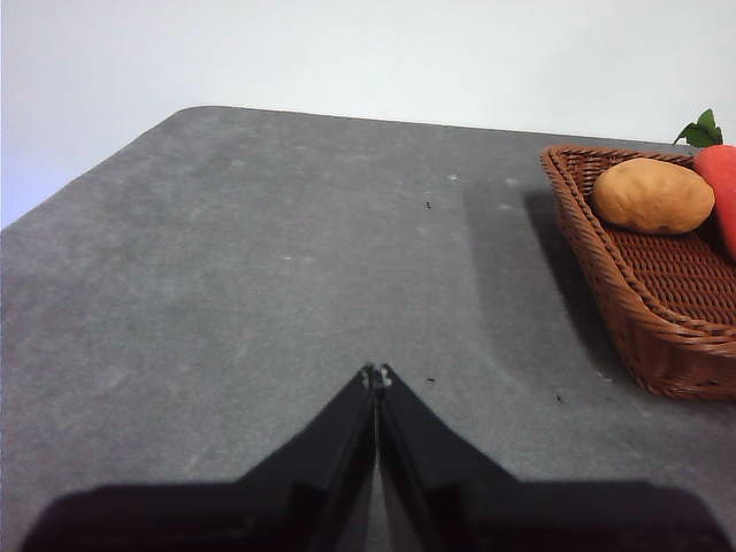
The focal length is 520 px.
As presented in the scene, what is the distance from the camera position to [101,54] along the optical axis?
691 millimetres

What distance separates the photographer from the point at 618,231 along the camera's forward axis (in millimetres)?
455

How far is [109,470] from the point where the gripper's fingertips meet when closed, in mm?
170

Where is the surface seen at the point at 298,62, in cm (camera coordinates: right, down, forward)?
(-10.2, -28.1, 68.6)

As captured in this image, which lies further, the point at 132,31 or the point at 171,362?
the point at 132,31

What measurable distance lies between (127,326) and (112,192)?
0.20 meters

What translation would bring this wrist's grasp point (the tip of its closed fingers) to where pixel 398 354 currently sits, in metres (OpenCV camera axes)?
(0.013, 0.021, 0.184)

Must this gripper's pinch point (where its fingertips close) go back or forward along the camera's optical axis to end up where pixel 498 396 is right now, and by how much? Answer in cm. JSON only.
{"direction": "forward", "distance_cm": 16.1}

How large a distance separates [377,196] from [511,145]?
0.26 m

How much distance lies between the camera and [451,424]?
27.4 centimetres

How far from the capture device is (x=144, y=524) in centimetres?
5.2

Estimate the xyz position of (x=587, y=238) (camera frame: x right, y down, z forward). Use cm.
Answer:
(13.5, -2.5, 33.6)

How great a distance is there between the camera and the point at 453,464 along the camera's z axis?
0.274ft

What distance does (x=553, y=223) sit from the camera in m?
0.48

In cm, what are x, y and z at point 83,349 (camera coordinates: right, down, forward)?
(-16.8, 4.1, 30.1)

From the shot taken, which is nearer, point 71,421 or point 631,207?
point 71,421

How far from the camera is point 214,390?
0.28 metres

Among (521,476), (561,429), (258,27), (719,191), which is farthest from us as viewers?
(258,27)

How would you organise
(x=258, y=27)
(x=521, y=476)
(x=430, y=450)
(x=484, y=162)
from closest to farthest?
1. (x=430, y=450)
2. (x=521, y=476)
3. (x=484, y=162)
4. (x=258, y=27)

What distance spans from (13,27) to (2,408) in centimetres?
63.3

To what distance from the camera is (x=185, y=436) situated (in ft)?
0.84

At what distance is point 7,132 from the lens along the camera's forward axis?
74.5cm

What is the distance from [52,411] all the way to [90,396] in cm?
1.8

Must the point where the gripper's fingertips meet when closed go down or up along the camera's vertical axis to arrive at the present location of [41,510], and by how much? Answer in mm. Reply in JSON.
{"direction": "down", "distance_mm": 71}

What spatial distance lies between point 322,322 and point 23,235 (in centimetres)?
25.1

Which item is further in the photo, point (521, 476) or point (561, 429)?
point (561, 429)

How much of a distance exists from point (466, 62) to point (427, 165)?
0.19m
